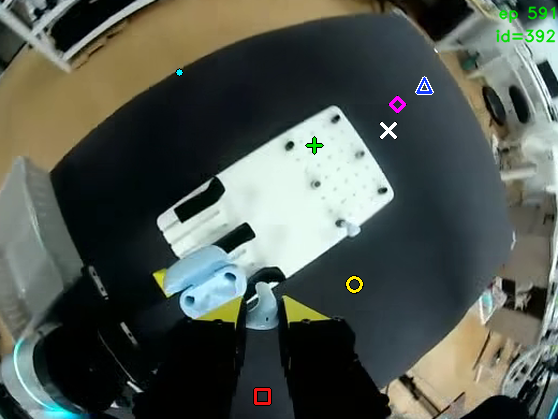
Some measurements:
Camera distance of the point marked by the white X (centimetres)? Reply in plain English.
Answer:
From the viewpoint of this photo, the point marked by the white X is 31 cm away.
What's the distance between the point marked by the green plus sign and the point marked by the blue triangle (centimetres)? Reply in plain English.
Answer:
The distance separating the point marked by the green plus sign and the point marked by the blue triangle is roughly 29 cm.
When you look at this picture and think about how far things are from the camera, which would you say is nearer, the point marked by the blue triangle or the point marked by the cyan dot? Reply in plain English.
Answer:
Of the point marked by the blue triangle and the point marked by the cyan dot, nearest the camera position is the point marked by the cyan dot.
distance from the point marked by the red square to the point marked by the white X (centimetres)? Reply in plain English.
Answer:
Between the point marked by the red square and the point marked by the white X, the distance is 47 cm.
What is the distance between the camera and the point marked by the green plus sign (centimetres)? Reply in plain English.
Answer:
The z-distance from the camera to the point marked by the green plus sign is 30 cm.
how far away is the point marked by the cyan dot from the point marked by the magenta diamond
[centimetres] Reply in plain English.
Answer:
Straight-line distance, the point marked by the magenta diamond to the point marked by the cyan dot: 36 cm.
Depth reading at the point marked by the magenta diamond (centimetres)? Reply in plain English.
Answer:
Seen from the camera, the point marked by the magenta diamond lies at a depth of 32 cm.
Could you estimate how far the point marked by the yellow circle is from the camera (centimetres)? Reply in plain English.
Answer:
The depth of the point marked by the yellow circle is 30 cm.
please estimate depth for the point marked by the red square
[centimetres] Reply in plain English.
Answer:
Looking through the camera, the point marked by the red square is about 27 cm away.
